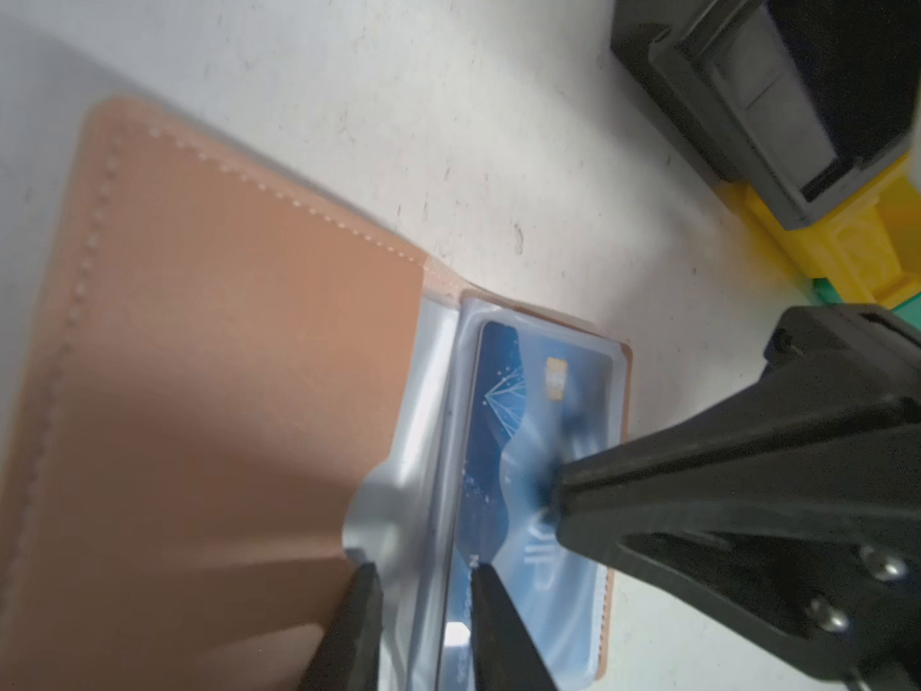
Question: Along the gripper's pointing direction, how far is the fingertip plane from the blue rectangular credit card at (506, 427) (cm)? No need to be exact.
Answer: 4

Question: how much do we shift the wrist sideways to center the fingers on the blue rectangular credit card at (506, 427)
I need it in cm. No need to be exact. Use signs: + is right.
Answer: +3

